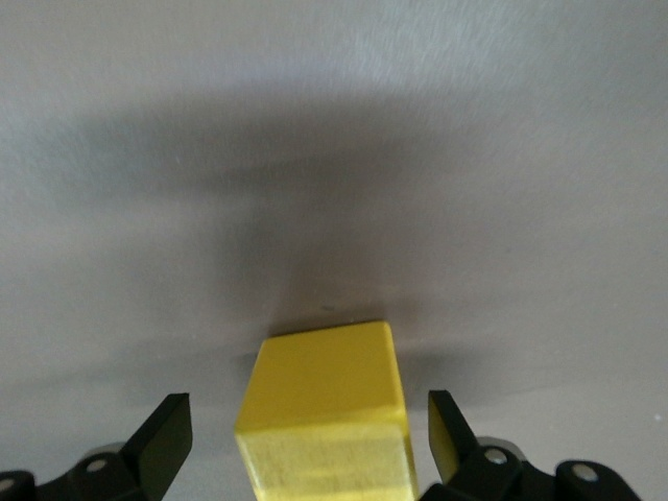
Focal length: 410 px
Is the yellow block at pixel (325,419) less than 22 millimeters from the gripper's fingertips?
no

